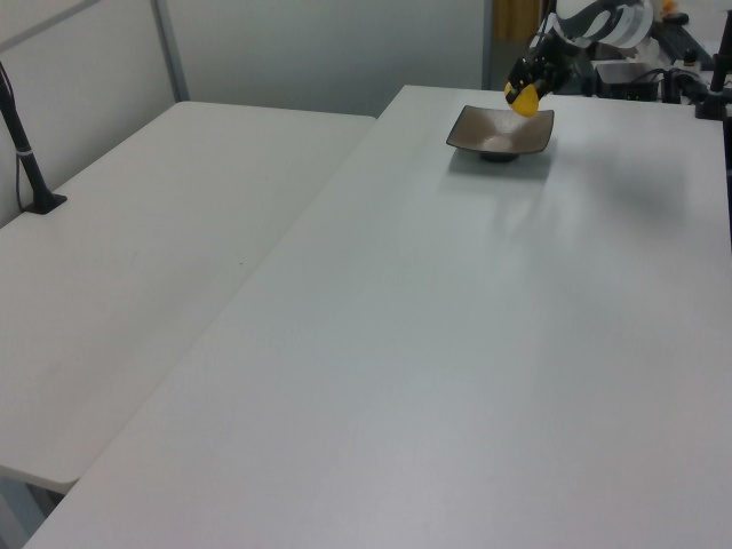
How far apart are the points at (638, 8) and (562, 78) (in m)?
0.27
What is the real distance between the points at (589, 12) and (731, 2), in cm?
21.7
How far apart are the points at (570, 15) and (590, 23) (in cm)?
3.7
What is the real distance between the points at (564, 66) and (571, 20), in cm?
20.4
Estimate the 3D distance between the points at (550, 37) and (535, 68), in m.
0.07
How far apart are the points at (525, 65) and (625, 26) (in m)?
0.23
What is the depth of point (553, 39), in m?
1.37
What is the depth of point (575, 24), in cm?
119.2
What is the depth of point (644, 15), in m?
1.21
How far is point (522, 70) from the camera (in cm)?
139.8
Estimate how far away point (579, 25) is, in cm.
118.9
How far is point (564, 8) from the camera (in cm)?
119.7
